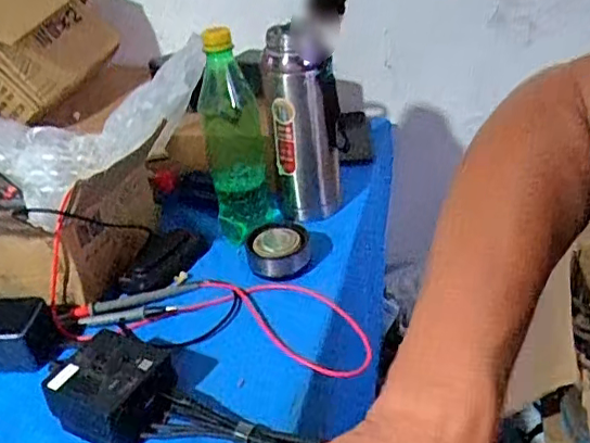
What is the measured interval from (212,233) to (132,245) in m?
0.123

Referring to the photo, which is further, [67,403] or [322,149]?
[322,149]

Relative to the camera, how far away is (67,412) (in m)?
0.484

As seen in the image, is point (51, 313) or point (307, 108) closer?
point (51, 313)

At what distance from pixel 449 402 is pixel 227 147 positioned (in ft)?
1.519

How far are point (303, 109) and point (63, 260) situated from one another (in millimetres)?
294

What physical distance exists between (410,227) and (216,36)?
19.16 inches

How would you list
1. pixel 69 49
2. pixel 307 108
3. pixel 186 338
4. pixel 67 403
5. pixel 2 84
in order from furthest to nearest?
pixel 69 49, pixel 2 84, pixel 307 108, pixel 186 338, pixel 67 403

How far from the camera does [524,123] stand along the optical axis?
359 millimetres

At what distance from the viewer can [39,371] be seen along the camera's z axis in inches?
21.28

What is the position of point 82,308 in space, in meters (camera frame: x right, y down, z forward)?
(-0.211, 0.087, 0.611)

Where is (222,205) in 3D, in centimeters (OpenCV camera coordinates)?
(-8.1, -1.8, 69.2)

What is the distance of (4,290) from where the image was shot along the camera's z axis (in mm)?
630

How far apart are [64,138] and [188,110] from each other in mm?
154

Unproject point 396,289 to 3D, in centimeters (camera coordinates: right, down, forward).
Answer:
(16.5, 11.0, 99.6)

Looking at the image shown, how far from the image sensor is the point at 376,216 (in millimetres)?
931

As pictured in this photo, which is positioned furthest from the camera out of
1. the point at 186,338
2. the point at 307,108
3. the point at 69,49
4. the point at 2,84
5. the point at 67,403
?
the point at 69,49

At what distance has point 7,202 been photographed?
2.122ft

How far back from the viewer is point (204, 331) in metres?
0.588

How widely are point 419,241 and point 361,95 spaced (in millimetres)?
264

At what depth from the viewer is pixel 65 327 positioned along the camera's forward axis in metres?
0.600

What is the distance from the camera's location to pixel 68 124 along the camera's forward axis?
33.53 inches

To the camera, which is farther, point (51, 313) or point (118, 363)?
point (51, 313)
